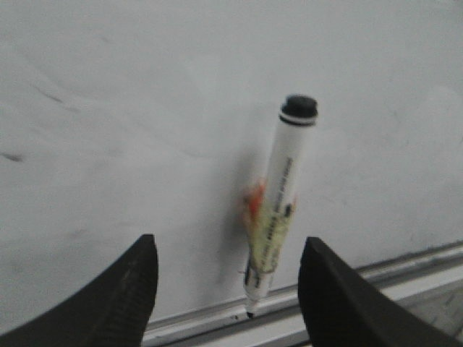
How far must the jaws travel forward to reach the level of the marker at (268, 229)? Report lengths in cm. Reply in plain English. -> Moving straight along its axis, the tool tip reaches the level of the marker at (268, 229) after 5.0 centimeters.
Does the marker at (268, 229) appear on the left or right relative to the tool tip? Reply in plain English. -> Relative to the gripper, the marker at (268, 229) is on the right.
